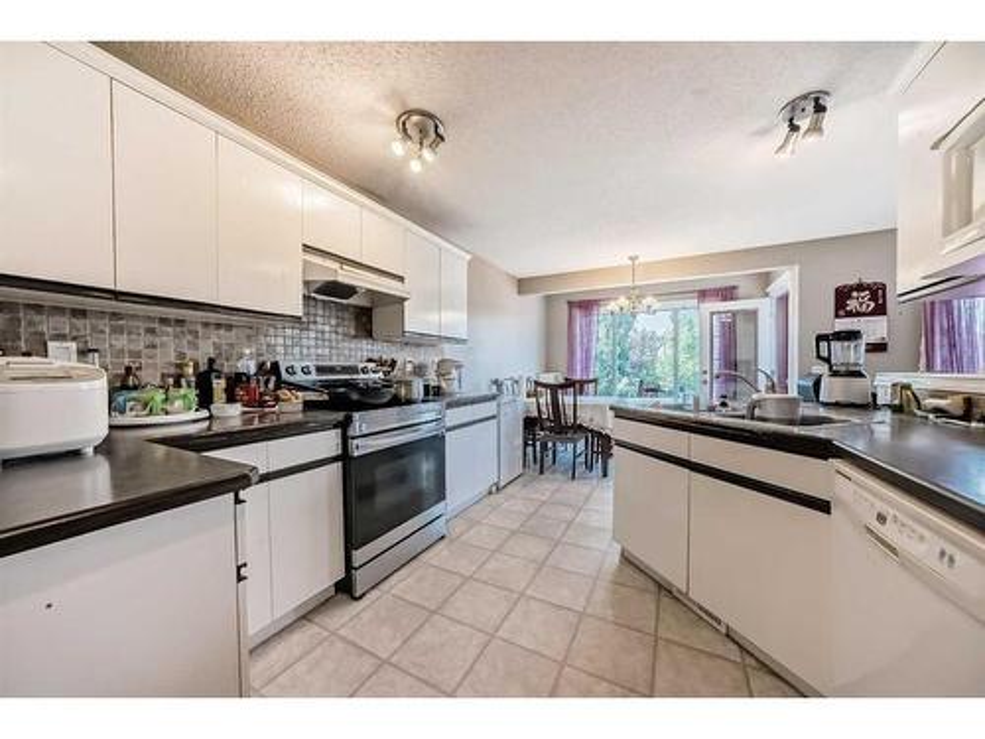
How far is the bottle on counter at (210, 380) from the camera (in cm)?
167.7
